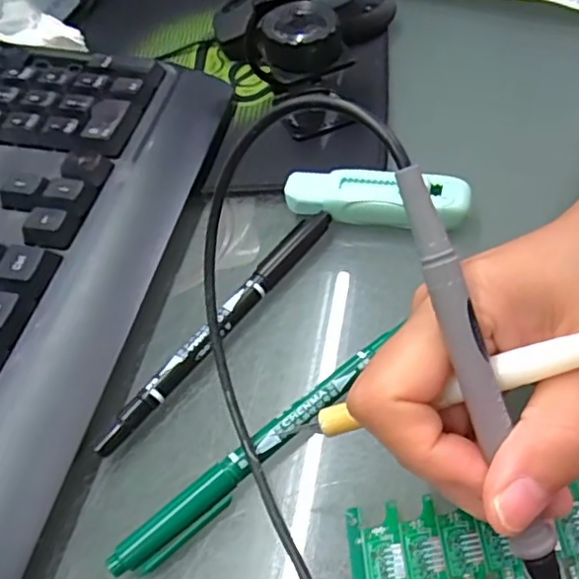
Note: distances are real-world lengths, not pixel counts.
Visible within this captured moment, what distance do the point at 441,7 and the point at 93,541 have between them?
1.238ft

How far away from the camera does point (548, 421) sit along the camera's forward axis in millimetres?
143

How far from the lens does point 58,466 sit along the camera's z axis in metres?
0.234

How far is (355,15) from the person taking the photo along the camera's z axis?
0.387 m

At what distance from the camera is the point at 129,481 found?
23.1 cm

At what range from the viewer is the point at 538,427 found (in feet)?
0.469

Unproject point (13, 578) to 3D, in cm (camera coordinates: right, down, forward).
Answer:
(-8.9, 9.8, 21.1)

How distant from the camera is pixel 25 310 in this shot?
0.260 meters

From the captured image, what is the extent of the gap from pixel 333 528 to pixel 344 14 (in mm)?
313

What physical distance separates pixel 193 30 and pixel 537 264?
33.7 cm

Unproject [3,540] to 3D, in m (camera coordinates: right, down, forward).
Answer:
(-0.093, 0.087, 0.216)

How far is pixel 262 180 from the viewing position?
326 millimetres

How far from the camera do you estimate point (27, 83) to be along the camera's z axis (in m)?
0.349

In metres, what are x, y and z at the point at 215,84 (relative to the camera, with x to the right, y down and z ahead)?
(-0.035, -0.113, 0.364)

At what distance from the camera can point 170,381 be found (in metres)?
0.246
